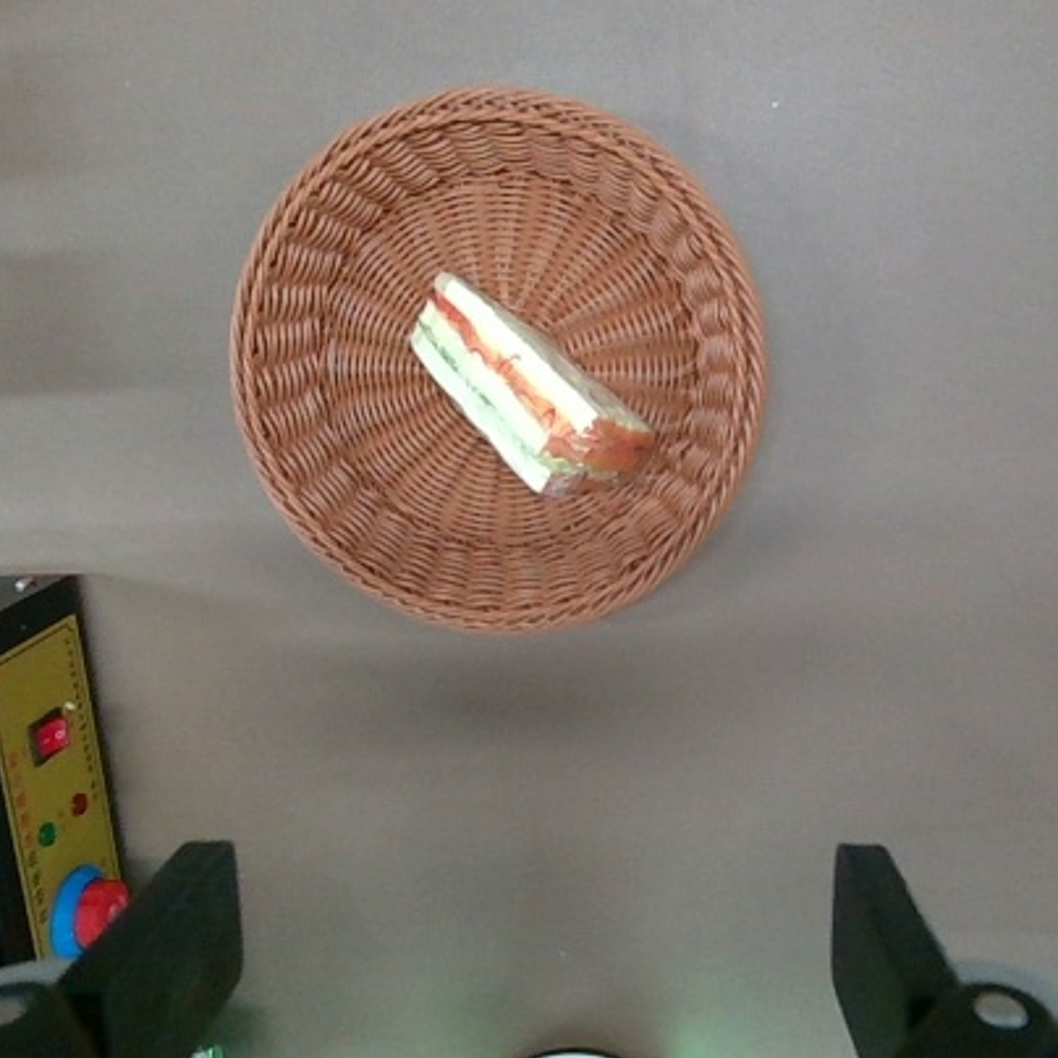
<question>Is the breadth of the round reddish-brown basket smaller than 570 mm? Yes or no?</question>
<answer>Yes</answer>
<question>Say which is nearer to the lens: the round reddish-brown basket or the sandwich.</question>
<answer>The sandwich</answer>
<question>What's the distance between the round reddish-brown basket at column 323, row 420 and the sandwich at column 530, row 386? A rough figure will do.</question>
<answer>Around 163 mm</answer>
